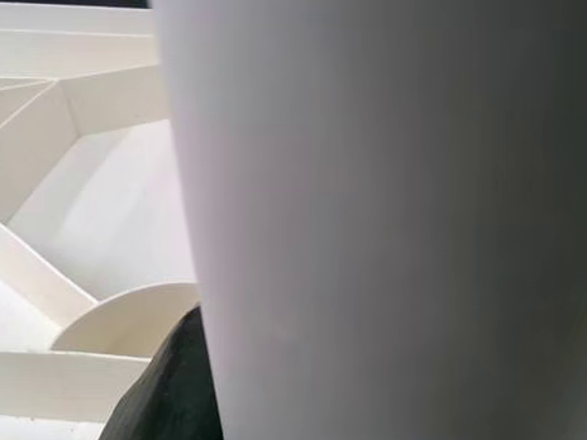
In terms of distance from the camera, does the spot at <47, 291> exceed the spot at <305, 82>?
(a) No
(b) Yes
(b)
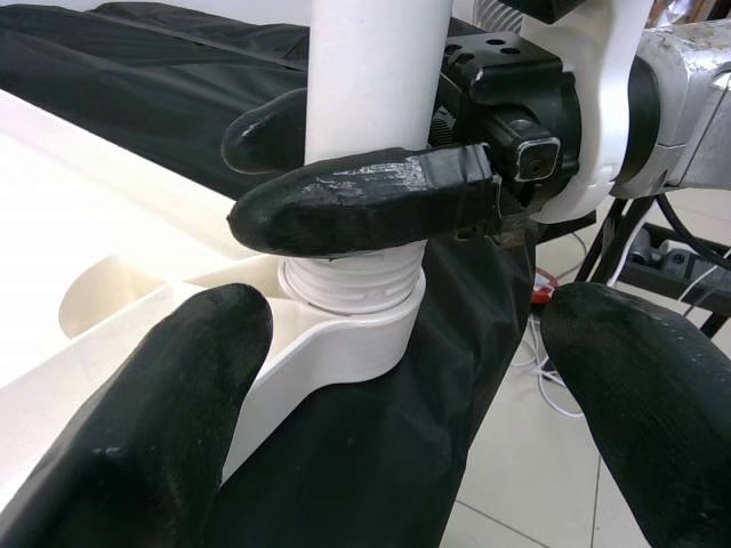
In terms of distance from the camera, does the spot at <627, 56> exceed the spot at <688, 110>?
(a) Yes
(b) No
(b)
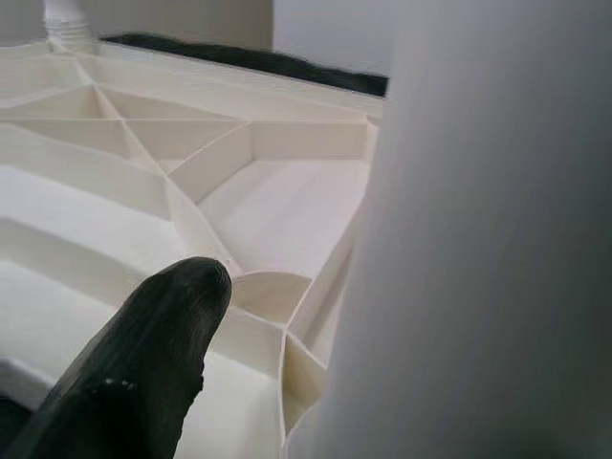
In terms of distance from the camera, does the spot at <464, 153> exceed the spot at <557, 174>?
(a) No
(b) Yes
(b)
